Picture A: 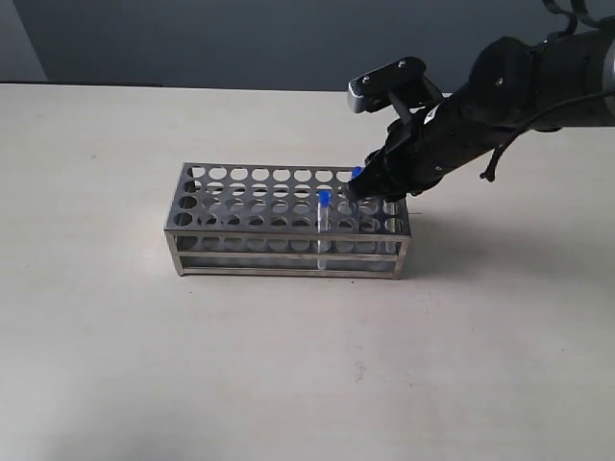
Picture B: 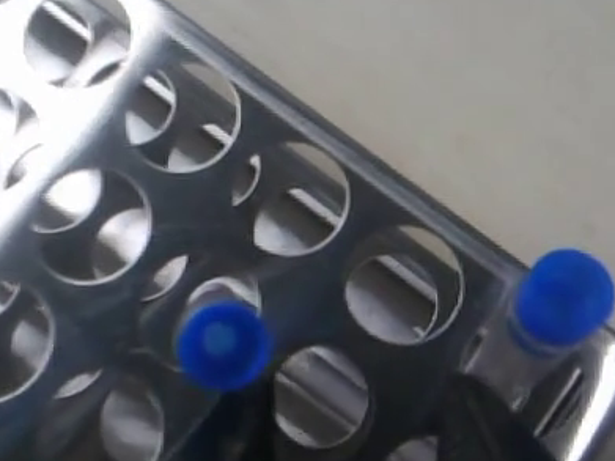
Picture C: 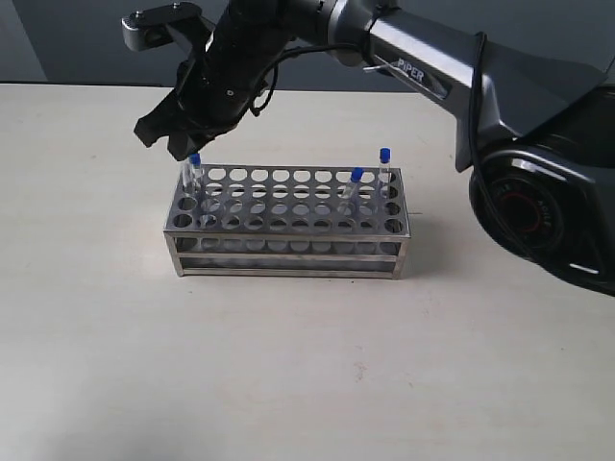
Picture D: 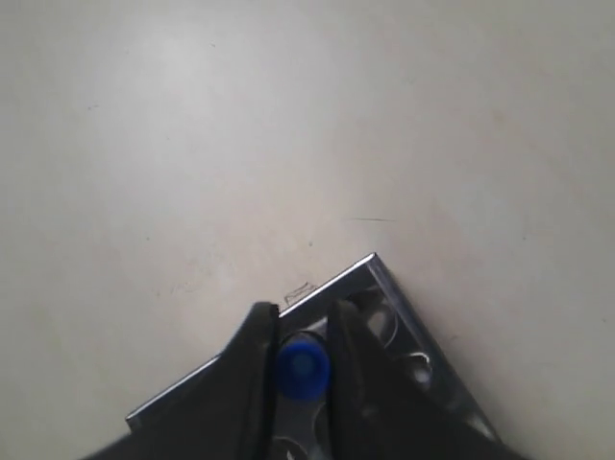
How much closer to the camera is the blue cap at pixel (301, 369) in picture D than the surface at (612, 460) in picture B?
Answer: 4.3in.
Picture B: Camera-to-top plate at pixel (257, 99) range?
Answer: 5.7in.
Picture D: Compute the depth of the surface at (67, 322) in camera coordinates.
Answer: 10.5in.
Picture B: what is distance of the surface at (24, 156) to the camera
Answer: 5.9in.
